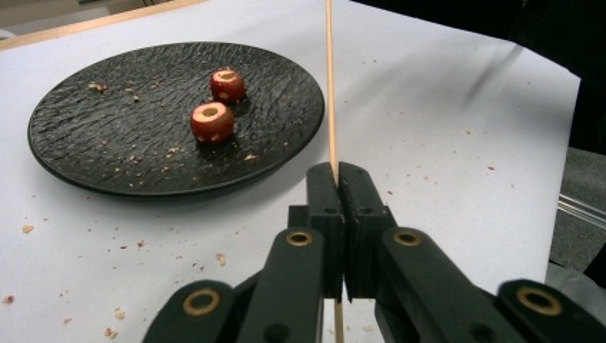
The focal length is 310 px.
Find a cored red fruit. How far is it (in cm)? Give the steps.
Pixel: (210, 122)
Edges: (190, 122), (233, 122)
Apparent span = 233 - 190 = 43 px
True span ~ 2.9 cm
Distance from the camera = focal length * true span / apparent span = 310 * 2.9 / 43 = 20.9 cm
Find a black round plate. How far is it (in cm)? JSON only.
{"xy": [112, 142], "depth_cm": 21.2}
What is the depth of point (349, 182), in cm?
9.1
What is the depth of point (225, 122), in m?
0.216
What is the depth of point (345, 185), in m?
0.092
